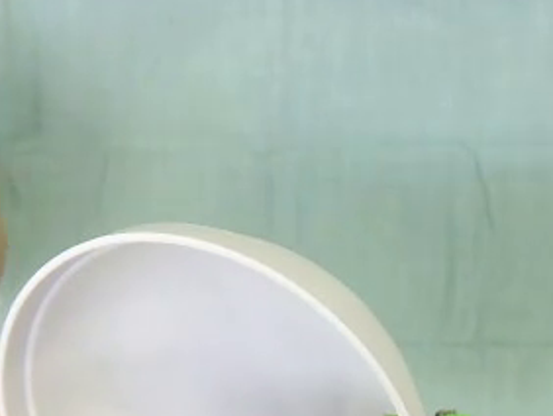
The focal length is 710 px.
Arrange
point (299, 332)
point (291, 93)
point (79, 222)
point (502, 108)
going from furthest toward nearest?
point (79, 222)
point (291, 93)
point (502, 108)
point (299, 332)

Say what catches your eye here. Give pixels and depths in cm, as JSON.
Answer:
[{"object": "mat", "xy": [330, 69], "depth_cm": 37.7}]

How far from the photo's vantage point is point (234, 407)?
0.593 feet

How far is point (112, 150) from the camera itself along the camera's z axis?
426 millimetres

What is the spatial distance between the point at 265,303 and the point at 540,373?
0.804 feet

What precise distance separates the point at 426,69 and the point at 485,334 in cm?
14.4

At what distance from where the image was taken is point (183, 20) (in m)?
0.40

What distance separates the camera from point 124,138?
422mm

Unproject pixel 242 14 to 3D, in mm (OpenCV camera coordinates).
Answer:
(-21, -107, 390)

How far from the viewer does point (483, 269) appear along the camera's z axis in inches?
14.27

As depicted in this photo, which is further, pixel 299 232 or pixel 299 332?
pixel 299 232

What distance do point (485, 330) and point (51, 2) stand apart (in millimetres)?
323

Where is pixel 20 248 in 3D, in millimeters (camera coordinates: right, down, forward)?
(-166, 23, 442)

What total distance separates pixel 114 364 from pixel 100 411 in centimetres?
1.6

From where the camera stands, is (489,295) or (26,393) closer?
(26,393)

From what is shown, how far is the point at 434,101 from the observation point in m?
0.36

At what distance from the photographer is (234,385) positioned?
17.8cm

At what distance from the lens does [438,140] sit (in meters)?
0.36
